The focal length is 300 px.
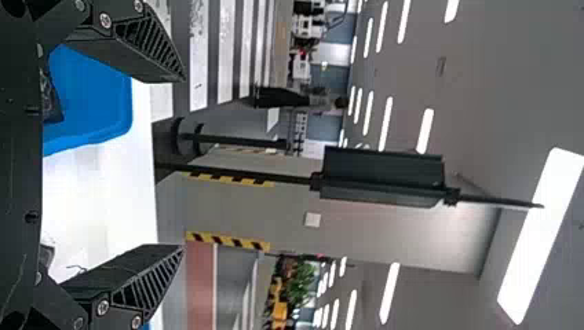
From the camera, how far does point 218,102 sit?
10.929 ft

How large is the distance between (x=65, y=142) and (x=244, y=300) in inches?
263.61

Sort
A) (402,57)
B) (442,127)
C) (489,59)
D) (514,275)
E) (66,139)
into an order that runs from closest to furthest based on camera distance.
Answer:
(66,139)
(514,275)
(489,59)
(442,127)
(402,57)

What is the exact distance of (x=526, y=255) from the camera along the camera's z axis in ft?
6.758

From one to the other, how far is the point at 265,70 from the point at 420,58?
2838 mm

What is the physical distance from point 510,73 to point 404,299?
10.466 feet

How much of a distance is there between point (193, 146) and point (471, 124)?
9.252ft

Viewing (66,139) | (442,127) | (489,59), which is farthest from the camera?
(442,127)

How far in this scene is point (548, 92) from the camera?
2.107m

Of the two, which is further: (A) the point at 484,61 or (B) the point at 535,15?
(A) the point at 484,61

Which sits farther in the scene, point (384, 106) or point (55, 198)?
point (384, 106)

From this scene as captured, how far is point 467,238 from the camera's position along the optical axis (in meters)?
2.542

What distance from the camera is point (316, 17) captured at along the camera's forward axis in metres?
9.213

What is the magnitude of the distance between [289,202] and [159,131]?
46.59 inches

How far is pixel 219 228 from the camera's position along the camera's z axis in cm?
270.7

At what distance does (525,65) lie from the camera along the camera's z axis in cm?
238.4

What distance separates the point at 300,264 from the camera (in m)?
11.240

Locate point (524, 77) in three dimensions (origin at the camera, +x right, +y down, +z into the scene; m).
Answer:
(1.877, -0.701, 2.390)

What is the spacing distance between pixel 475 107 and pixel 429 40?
2.042m

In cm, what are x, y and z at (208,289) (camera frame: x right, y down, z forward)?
(-103.9, 156.4, 368.5)

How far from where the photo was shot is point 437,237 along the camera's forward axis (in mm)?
2563

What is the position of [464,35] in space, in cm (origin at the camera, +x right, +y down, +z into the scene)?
(203.3, -152.4, 348.1)

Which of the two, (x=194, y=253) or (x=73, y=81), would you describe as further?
(x=194, y=253)
